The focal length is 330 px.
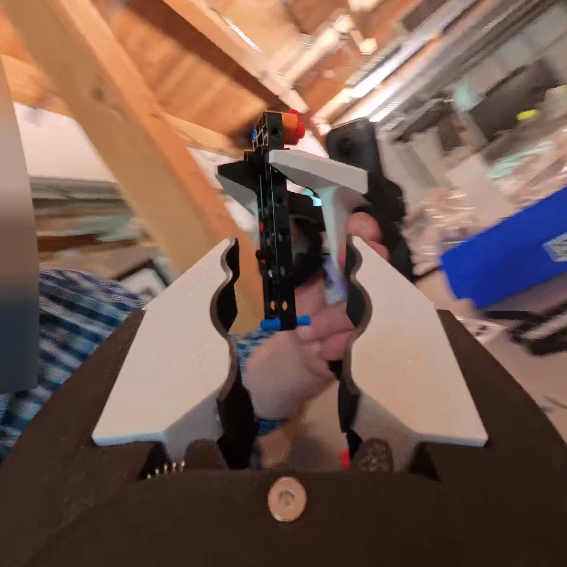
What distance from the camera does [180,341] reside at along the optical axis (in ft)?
0.27

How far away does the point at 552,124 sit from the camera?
37.0 centimetres

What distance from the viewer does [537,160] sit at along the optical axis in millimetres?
390

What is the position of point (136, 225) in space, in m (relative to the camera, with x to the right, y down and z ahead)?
(-1.786, -0.721, 4.046)

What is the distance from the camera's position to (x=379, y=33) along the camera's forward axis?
4.42 m

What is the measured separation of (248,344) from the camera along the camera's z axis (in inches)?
20.38

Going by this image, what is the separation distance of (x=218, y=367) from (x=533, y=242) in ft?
1.60

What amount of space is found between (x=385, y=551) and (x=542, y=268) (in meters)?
0.51

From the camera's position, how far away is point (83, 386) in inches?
2.84

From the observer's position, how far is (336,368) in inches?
9.84

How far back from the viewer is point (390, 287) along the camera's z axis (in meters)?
0.10

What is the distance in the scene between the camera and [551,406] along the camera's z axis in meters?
0.26

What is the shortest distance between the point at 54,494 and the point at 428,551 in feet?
0.19

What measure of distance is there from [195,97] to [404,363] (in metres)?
4.66

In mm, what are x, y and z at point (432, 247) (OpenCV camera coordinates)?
(271, -67, 595)

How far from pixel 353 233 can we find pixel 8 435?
31.9 centimetres

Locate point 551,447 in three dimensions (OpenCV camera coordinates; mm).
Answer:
(49, 30, 61)
